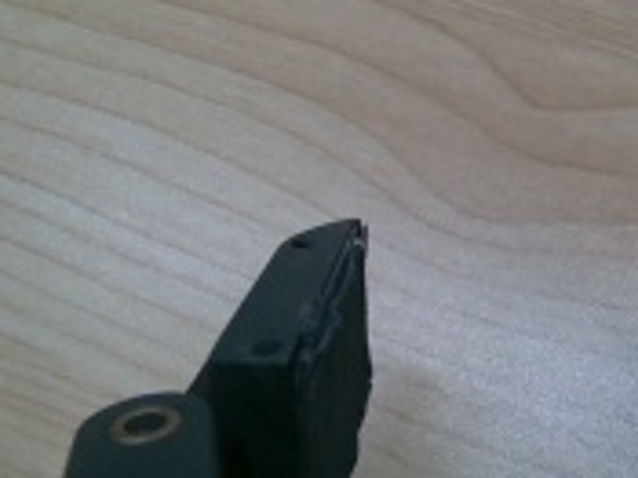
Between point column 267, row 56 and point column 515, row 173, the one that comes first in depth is point column 515, row 173.
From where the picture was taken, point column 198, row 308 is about 5.4 inches away.
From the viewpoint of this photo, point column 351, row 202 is 5.5 inches away.
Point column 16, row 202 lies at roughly 6.2 inches from the camera.
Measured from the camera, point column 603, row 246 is 4.9 inches away.
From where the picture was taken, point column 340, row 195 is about 5.5 inches away.
